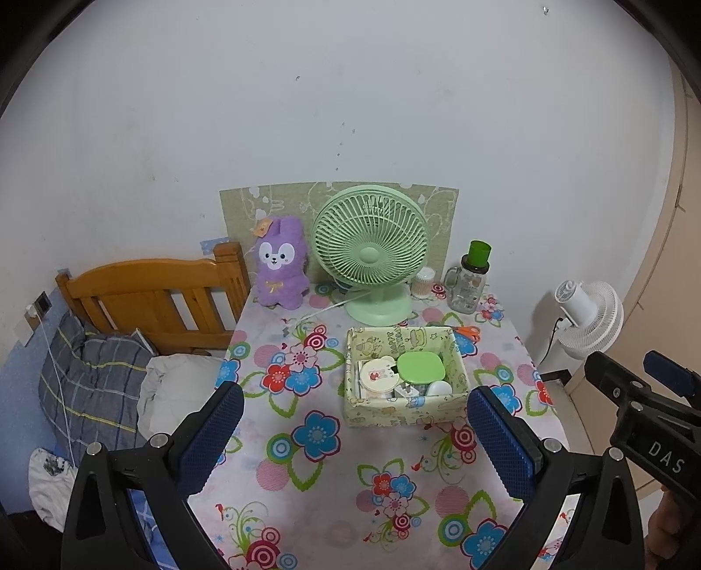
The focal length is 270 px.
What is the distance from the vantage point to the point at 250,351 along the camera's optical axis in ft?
1.832

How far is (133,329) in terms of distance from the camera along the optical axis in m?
0.786

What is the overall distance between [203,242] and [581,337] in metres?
1.192

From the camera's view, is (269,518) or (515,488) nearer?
(515,488)

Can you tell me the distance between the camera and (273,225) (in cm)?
60.5

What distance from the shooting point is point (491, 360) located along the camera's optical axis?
54.0 cm

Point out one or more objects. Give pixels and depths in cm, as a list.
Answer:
- round white case (377, 376): 47.0 cm
- table (333, 473): 36.8 cm
- purple plush (280, 263): 60.7 cm
- box (405, 409): 37.9 cm
- green fan (372, 254): 45.7 cm
- small white jar (424, 282): 67.0 cm

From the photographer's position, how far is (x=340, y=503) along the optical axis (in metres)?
0.329

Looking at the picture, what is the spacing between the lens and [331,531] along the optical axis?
293mm

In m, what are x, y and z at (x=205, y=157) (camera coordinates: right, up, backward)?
(-0.355, 0.356, -0.500)

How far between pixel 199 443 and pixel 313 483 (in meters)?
0.367

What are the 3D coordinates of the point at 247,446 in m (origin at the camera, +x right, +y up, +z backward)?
(-0.183, -0.240, -0.394)

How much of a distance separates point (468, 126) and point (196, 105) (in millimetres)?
634

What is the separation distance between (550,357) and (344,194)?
1.364 m

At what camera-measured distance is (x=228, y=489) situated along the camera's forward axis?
328 millimetres

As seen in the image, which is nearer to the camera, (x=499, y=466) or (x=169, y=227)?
(x=499, y=466)

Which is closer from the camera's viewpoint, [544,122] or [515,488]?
[515,488]

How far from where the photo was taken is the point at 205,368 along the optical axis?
0.582 m
